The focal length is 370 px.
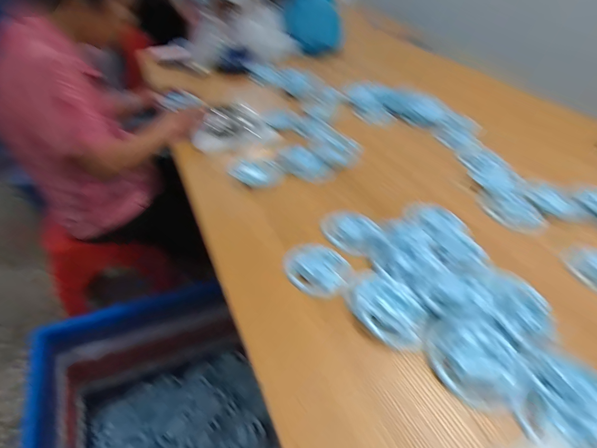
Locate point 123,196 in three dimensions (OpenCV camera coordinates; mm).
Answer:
(-449, -71, 904)

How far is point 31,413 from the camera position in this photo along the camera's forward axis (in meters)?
0.629

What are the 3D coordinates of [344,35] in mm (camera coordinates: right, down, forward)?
(205, -852, 1684)

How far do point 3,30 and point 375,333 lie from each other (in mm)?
996

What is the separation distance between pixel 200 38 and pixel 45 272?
1090mm

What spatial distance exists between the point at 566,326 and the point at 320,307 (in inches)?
21.54

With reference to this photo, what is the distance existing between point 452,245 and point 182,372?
829mm

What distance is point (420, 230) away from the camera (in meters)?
0.637

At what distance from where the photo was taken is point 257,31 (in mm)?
1489

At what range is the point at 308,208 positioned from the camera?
778mm

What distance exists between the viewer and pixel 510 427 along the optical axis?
0.438 m

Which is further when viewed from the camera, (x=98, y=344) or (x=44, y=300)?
(x=44, y=300)

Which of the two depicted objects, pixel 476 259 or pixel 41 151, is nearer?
pixel 476 259

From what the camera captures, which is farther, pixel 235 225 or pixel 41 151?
pixel 41 151

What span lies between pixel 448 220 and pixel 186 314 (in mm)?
672

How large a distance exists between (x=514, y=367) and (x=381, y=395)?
16.9cm

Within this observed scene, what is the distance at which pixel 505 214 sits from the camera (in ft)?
2.492

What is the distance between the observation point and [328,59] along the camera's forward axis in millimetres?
1721

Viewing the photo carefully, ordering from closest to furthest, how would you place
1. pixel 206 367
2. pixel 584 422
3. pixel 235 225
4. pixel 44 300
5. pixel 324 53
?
pixel 584 422 → pixel 235 225 → pixel 206 367 → pixel 44 300 → pixel 324 53

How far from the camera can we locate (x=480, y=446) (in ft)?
1.400

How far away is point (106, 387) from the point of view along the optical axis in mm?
946

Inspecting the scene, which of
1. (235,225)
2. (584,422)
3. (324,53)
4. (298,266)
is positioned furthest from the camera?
(324,53)

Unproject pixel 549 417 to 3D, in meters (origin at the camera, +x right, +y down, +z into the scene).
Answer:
(0.283, 0.219, 0.442)
